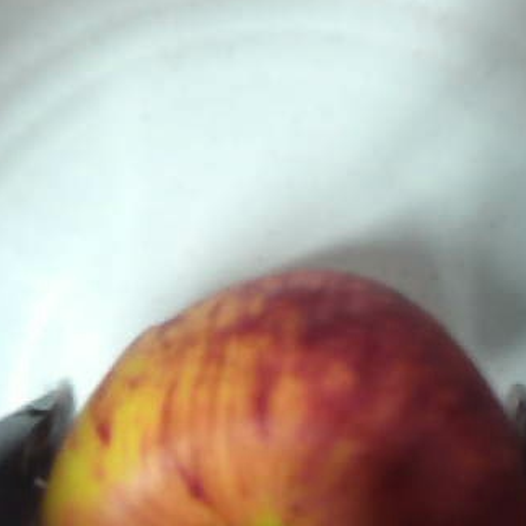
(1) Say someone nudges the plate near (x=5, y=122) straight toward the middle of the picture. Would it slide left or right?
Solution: Right.
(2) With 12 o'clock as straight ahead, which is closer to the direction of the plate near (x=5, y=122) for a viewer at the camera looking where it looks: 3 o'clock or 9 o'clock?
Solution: 9 o'clock.
